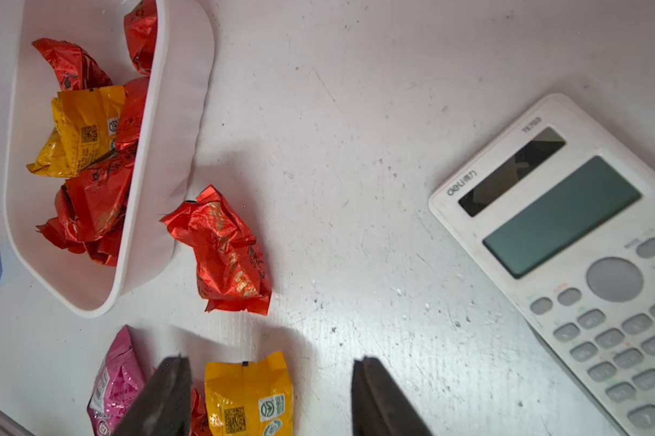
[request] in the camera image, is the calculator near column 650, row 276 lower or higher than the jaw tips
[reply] Higher.
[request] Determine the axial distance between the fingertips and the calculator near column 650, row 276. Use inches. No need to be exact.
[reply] 2
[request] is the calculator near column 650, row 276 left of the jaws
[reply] Nope.
